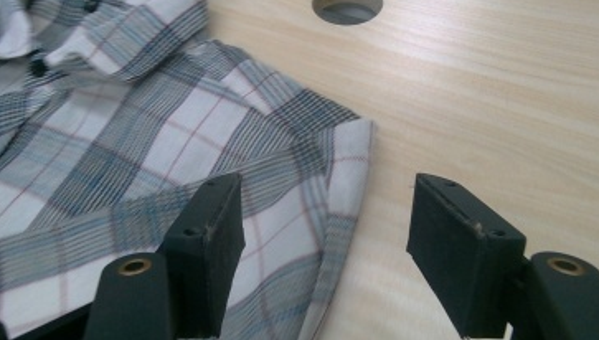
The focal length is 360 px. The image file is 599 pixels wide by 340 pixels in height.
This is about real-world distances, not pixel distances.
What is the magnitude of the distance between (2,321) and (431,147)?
21.9cm

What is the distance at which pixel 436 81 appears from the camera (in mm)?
216

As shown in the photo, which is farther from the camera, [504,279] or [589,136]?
[589,136]

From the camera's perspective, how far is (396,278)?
160 mm

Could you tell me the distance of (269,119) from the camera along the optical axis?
0.656ft

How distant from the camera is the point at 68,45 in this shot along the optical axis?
0.226m

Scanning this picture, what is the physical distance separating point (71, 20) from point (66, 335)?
0.907ft

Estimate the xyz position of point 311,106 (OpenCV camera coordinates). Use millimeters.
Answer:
(6, -35, 202)

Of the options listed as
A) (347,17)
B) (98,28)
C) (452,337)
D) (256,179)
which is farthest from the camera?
(347,17)

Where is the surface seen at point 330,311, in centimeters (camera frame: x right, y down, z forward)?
(1.4, 6.1, 15.4)

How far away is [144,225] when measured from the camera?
0.170 metres

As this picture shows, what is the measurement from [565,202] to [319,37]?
170 mm

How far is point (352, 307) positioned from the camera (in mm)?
155

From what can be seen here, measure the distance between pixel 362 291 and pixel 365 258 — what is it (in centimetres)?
1.5

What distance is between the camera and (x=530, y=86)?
21.0 centimetres

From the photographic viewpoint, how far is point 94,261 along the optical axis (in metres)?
0.161

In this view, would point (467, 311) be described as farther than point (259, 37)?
No

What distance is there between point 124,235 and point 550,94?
0.241m

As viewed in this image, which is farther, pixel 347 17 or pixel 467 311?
pixel 347 17

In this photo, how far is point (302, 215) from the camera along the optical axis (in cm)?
16.4

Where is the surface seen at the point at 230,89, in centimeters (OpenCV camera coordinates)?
(-4.1, -4.7, 21.1)

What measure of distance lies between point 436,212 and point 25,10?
0.326 m

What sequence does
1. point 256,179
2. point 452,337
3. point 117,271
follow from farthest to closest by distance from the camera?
1. point 256,179
2. point 452,337
3. point 117,271
